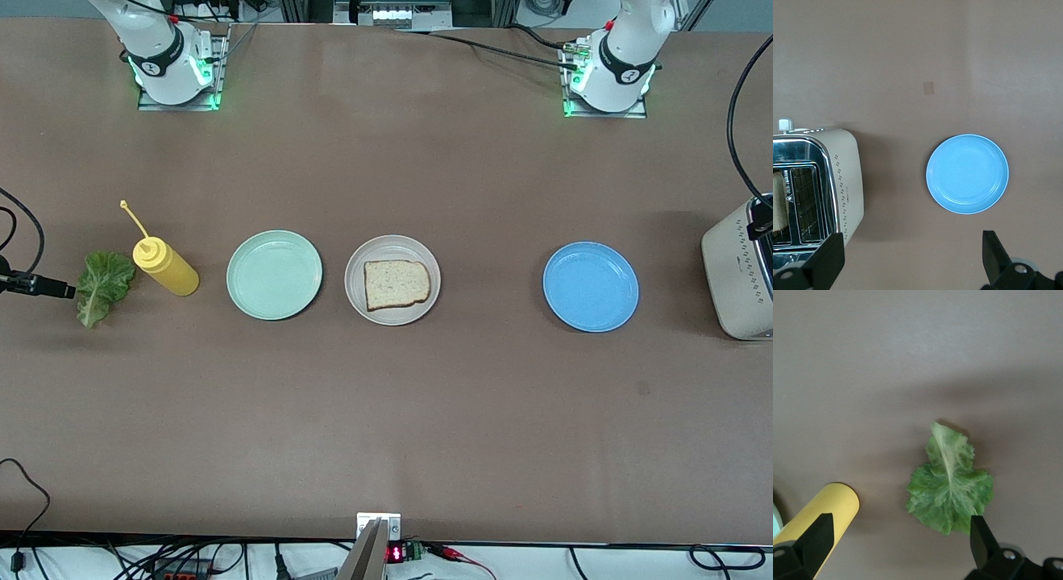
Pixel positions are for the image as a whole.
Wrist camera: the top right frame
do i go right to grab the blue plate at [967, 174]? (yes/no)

yes

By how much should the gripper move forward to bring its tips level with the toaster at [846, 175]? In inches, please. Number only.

11.5

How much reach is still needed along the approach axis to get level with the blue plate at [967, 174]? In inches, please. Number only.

16.1

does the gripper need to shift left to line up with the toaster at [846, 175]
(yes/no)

yes

